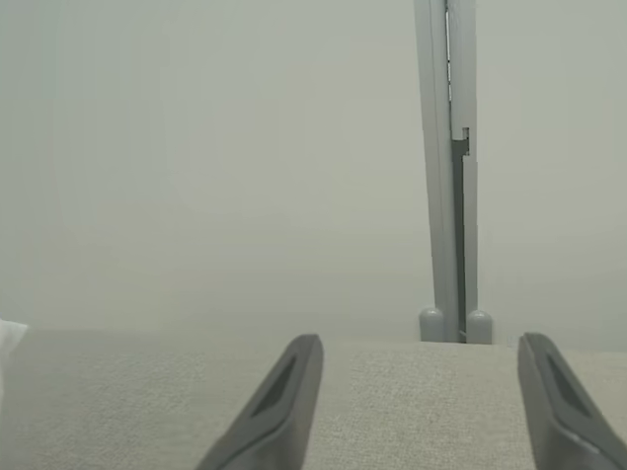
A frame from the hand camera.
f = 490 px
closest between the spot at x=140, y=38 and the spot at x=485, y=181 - the spot at x=485, y=181
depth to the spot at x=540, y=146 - 59.6cm
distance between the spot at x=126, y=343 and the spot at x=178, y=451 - 22.2cm
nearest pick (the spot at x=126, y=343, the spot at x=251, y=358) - the spot at x=251, y=358
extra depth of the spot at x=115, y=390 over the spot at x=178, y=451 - 9.7cm
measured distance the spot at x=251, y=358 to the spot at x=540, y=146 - 43.8cm
